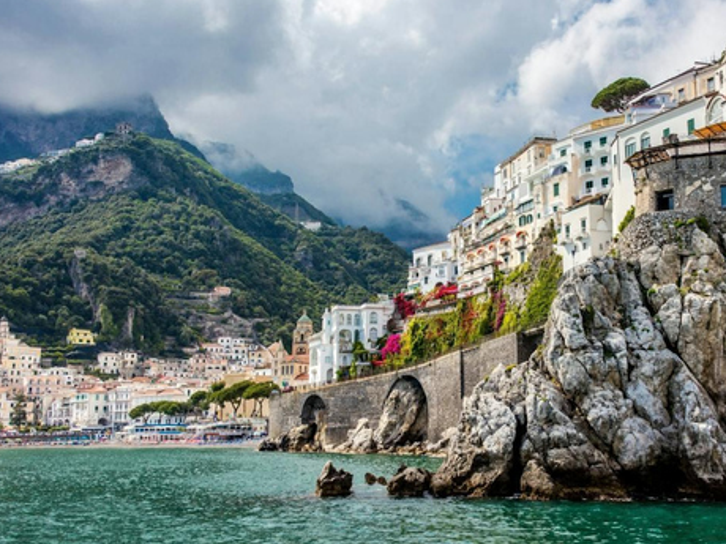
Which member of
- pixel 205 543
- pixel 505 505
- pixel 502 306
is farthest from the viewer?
pixel 502 306

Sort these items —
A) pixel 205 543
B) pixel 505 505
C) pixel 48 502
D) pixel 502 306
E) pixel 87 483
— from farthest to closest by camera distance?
pixel 502 306, pixel 87 483, pixel 48 502, pixel 505 505, pixel 205 543

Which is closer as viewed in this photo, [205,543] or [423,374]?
[205,543]

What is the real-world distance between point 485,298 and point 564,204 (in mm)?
9907

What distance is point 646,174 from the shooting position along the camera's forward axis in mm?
43105

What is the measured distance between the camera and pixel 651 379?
115 ft

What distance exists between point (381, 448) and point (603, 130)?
2979 cm

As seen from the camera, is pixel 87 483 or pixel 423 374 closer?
pixel 87 483

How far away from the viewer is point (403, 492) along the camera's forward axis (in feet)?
122

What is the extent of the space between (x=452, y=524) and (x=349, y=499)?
371 inches

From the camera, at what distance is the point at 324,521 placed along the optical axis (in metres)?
30.7

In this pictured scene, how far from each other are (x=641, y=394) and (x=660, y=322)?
12.7 feet

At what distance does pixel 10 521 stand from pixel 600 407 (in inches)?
901

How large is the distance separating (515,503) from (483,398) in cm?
608

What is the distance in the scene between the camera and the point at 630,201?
4701 centimetres

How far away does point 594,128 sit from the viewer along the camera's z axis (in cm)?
6651

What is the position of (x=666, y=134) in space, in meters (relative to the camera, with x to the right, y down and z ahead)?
(18.88, -8.53, 53.27)

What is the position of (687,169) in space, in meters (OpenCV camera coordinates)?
(15.86, -5.01, 41.87)

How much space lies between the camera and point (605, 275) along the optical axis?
37877 millimetres

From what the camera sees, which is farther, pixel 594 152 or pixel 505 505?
pixel 594 152

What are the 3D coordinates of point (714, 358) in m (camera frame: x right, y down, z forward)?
(14.69, 3.64, 35.89)

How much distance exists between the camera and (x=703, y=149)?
45.4 metres

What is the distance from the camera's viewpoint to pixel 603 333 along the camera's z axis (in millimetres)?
36416
